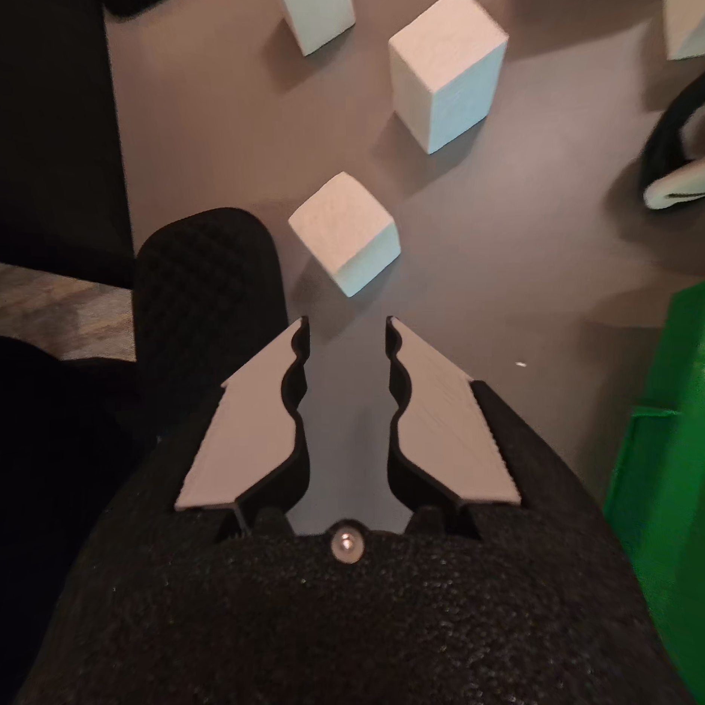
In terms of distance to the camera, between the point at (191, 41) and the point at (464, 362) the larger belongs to the point at (191, 41).
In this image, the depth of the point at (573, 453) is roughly 0.183 m.
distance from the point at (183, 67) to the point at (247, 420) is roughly 0.371 m
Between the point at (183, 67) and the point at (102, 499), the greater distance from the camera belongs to the point at (183, 67).
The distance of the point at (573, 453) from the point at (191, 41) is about 0.464 m.
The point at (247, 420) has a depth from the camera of 0.081 m.
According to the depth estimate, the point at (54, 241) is 0.235 m from the camera.
